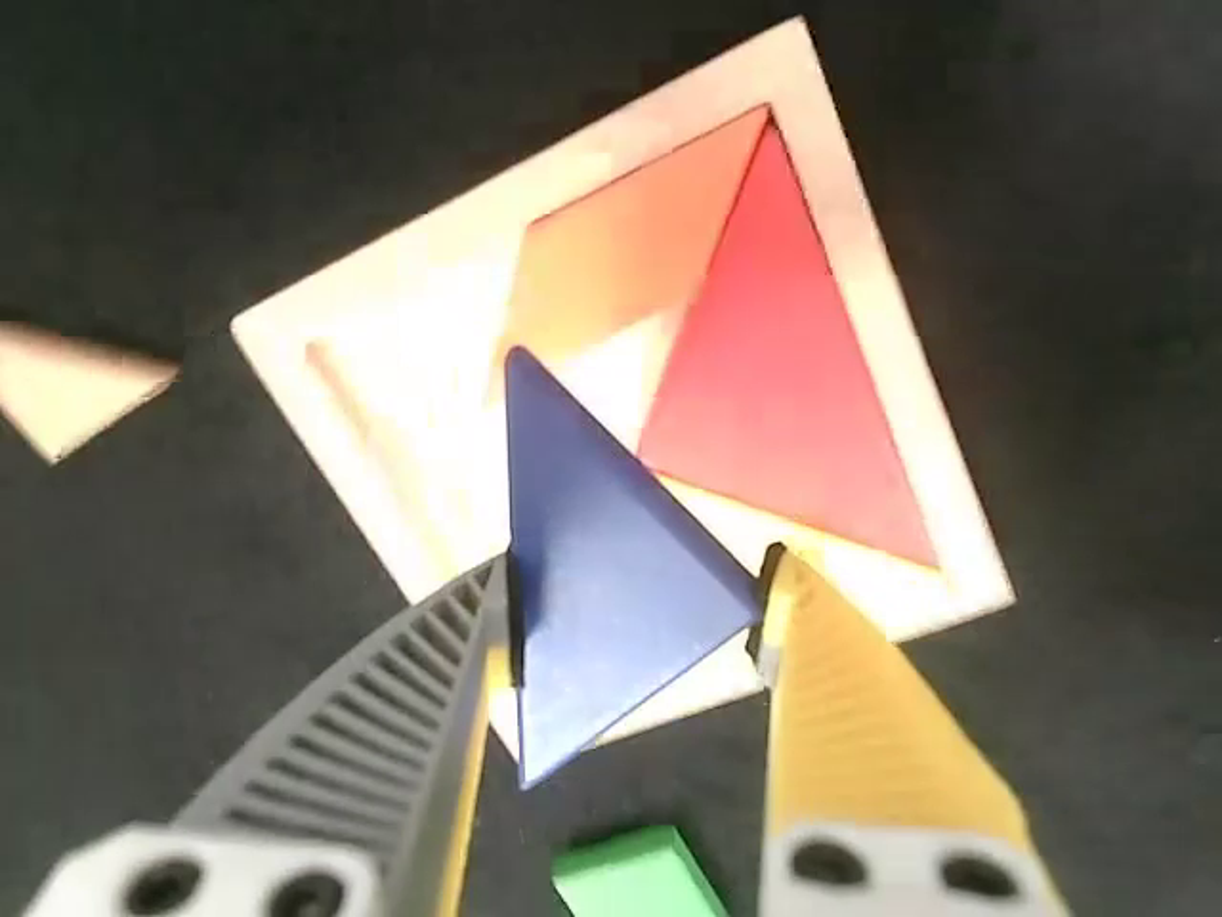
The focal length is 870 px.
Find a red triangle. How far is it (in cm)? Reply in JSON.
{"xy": [783, 381], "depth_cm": 17.2}
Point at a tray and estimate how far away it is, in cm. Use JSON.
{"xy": [516, 207], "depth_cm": 16.4}
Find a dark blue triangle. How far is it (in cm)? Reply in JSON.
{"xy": [602, 574], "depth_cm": 12.1}
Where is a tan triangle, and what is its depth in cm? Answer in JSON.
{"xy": [69, 381], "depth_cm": 18.7}
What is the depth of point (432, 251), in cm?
17.0
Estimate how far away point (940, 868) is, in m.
0.072
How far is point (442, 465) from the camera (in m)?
0.192
